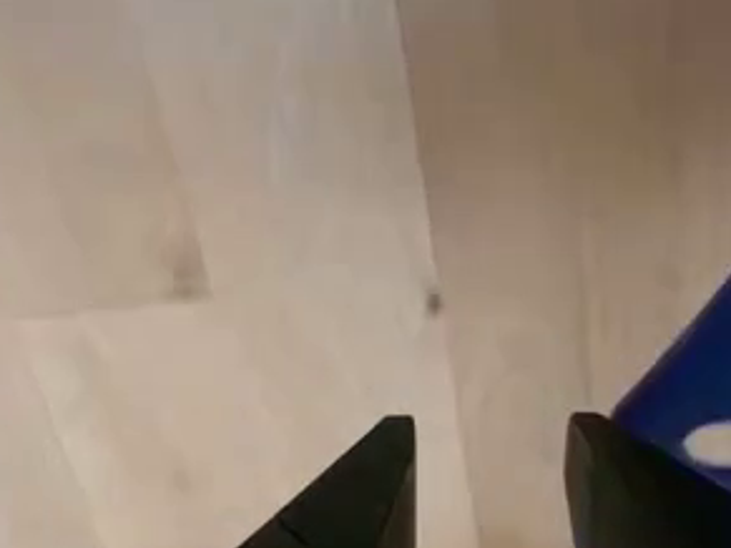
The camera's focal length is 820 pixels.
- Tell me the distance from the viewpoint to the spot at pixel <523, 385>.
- ~6.5 in.
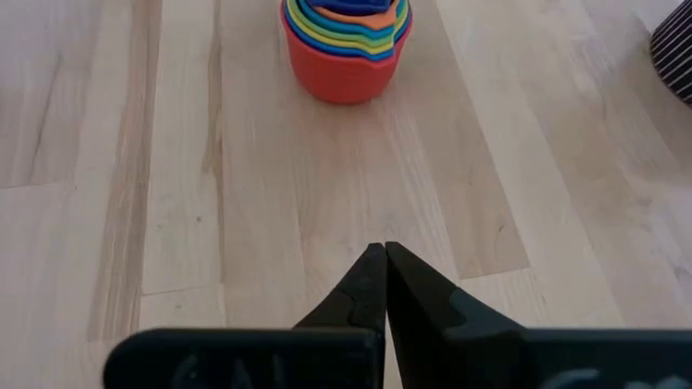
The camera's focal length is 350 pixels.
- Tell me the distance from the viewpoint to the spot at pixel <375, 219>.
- ~8.8 in.
